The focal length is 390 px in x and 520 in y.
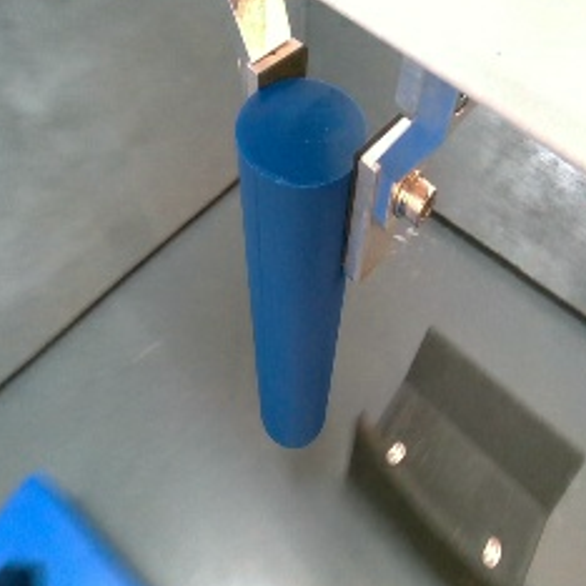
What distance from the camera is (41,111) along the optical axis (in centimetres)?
34.4

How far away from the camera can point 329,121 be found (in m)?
0.131

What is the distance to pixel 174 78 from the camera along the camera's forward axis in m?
0.404

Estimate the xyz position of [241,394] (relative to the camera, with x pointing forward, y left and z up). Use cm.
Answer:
(32.8, 4.3, -6.4)

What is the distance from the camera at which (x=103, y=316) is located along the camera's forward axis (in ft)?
1.209

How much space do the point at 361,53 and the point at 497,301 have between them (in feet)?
0.817

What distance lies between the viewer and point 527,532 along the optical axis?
10.47 inches

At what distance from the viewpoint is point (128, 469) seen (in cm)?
30.0

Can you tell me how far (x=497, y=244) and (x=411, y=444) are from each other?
18.5 centimetres

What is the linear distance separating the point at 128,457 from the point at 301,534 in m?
0.141

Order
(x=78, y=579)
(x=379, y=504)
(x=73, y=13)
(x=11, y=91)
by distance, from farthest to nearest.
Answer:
1. (x=73, y=13)
2. (x=11, y=91)
3. (x=379, y=504)
4. (x=78, y=579)

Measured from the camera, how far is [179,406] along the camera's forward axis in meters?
0.324

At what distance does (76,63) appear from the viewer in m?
0.358

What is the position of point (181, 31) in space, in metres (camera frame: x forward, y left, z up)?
(0.409, 0.117, 0.207)

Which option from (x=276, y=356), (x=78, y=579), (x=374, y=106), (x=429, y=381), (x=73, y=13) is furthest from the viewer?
(x=374, y=106)

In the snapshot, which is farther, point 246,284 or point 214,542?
point 246,284

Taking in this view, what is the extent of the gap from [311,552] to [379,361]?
129mm

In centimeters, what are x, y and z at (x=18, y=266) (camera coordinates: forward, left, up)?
(33.6, 23.7, 1.7)

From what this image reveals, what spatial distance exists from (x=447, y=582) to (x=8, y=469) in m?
0.326

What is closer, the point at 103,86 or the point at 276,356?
the point at 276,356

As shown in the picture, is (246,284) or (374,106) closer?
(246,284)

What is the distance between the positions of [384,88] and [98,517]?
15.98 inches

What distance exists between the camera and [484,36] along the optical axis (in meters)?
0.064
